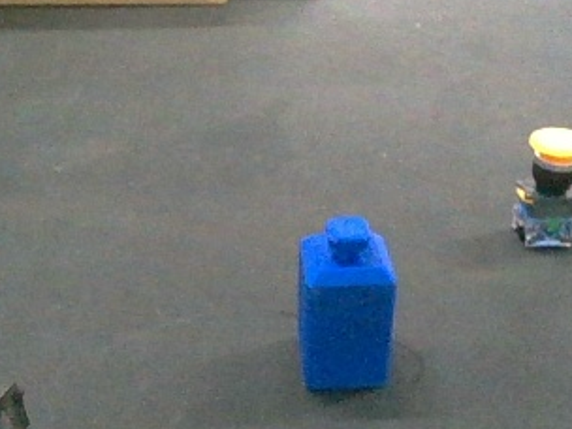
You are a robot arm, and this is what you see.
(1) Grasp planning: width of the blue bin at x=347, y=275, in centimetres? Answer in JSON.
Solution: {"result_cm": 4.7}
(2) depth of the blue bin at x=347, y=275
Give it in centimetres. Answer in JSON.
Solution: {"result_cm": 38.1}
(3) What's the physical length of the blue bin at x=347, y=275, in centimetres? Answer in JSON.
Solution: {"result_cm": 9.4}
